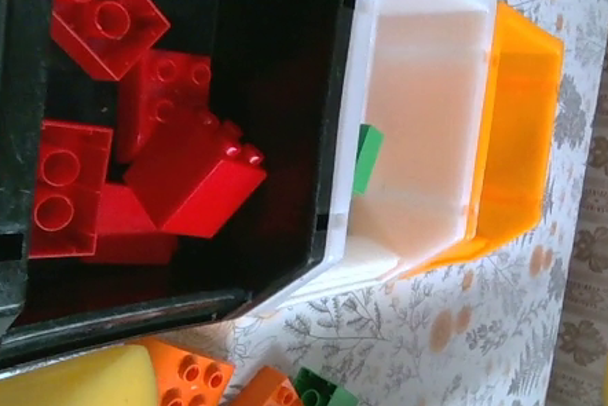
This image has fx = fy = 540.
the black bin at (286, 46) distance along gripper axis: 153 mm
the white bin at (427, 19) forward distance from tips along the tool axis: 257 mm
required lateral move for the white bin at (427, 19): Right
wrist-cam end effector alignment to the black bin at (286, 46): Left: 37 mm, then up: 21 mm
